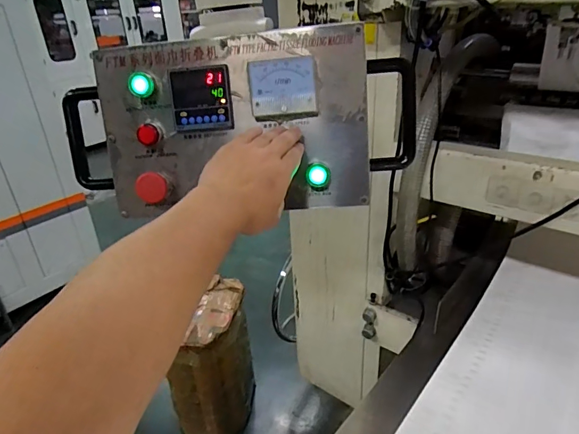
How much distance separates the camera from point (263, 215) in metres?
0.404

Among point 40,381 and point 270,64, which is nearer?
point 40,381

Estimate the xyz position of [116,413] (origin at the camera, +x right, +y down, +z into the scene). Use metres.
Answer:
(-0.087, 0.099, 0.208)

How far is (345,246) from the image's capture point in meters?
1.112

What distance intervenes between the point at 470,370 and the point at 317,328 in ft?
1.974

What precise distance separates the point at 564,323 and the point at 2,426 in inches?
42.56

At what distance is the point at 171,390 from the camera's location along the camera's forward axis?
1.444m

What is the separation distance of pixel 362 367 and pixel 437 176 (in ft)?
2.214

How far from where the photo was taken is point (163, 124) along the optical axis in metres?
0.529

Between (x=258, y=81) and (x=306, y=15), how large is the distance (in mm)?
497

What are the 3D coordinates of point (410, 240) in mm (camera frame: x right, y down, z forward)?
(267, 52, 911)

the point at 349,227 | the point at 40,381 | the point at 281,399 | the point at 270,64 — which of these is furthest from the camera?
the point at 281,399

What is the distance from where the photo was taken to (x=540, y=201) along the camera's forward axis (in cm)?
76.7

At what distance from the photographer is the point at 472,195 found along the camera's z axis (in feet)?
2.726

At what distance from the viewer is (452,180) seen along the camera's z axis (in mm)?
839

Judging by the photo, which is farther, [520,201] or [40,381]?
[520,201]

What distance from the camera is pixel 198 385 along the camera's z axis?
1.345 metres

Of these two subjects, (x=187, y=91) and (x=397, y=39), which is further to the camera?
(x=397, y=39)

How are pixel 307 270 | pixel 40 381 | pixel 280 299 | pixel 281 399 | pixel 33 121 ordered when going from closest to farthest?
pixel 40 381 → pixel 307 270 → pixel 280 299 → pixel 281 399 → pixel 33 121

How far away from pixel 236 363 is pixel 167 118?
1.120 metres

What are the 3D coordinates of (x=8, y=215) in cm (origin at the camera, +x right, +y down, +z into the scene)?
(-131.2, -0.6, 192.6)

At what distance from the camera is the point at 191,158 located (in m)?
0.525

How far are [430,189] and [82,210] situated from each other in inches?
76.74
